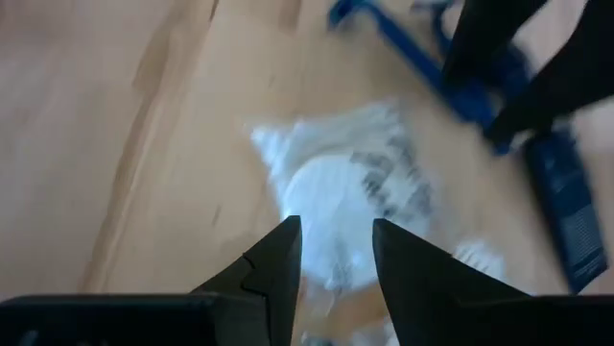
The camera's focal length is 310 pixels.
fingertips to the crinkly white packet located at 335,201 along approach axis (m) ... 0.048
